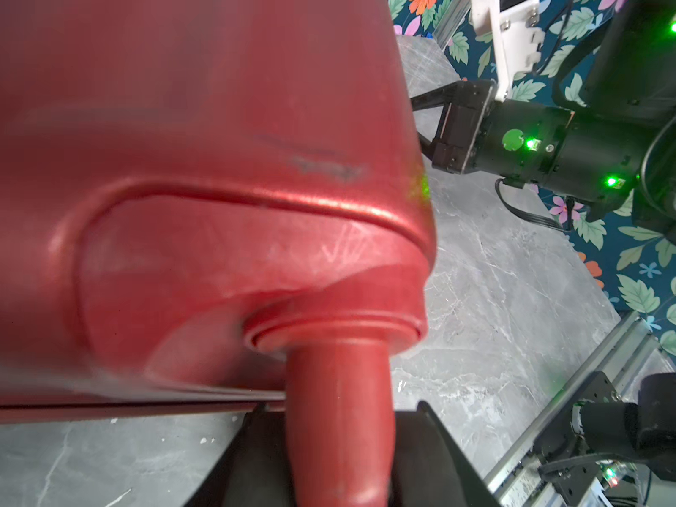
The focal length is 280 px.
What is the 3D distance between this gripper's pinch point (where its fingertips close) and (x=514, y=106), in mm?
241

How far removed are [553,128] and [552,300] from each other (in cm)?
37.6

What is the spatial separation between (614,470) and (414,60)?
755mm

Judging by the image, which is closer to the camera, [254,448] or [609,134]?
[254,448]

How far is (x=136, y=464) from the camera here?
0.728ft

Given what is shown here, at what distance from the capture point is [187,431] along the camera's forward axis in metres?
0.240

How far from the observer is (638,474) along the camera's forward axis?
354 millimetres

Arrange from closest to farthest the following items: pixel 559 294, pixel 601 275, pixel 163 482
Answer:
1. pixel 163 482
2. pixel 559 294
3. pixel 601 275

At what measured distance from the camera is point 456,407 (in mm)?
331

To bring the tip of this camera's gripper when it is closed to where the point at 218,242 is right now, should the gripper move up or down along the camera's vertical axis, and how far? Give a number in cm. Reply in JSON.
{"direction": "up", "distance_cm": 5.4}

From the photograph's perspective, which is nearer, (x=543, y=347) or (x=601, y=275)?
(x=543, y=347)

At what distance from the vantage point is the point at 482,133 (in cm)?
22.1

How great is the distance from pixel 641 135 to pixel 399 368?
0.277m

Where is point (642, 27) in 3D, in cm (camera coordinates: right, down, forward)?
(17.7, -12.2, 15.8)

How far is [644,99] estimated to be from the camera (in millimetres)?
168

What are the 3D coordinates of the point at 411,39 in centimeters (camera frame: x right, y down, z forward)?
(17.5, -47.6, 66.6)

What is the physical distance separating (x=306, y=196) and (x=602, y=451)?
0.451m

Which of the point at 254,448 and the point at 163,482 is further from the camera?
the point at 163,482

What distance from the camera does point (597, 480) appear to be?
0.345 metres

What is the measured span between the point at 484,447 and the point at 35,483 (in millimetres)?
409

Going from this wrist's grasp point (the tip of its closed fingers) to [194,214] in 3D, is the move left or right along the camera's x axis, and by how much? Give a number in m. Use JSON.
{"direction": "left", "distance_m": 0.027}

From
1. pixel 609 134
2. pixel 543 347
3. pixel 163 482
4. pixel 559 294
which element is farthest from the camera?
pixel 559 294

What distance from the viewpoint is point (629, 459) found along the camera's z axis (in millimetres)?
280

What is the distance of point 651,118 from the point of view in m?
0.171

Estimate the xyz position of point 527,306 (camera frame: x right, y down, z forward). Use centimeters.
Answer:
(30.5, 8.0, 44.1)

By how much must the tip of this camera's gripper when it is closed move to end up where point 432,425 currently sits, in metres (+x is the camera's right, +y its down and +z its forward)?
(0.023, -0.009, -0.021)

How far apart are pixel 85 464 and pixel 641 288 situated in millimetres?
820
